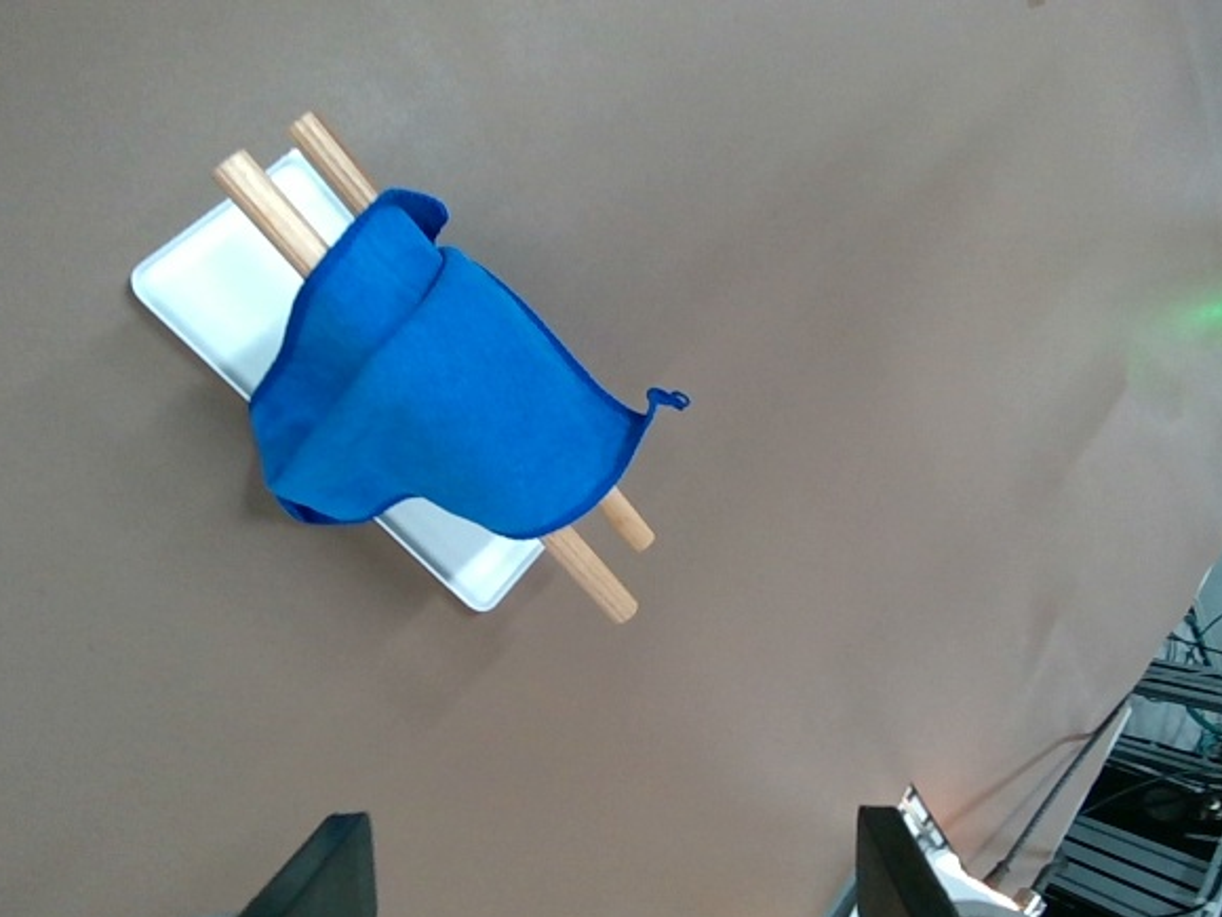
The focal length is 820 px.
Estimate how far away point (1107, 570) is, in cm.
90.1
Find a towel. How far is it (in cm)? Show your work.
Pixel: (418, 380)
Opposite edges: (295, 302), (571, 521)
Size in pixels = √((571 − 295)² + (521 − 302)²) = 352 px
Real size ≈ 13.5 cm
Distance from the camera = focal length × real size ÷ size in pixels = 820 × 13.5 ÷ 352 = 31.4 cm
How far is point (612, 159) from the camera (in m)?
0.51
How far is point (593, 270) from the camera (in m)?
0.50
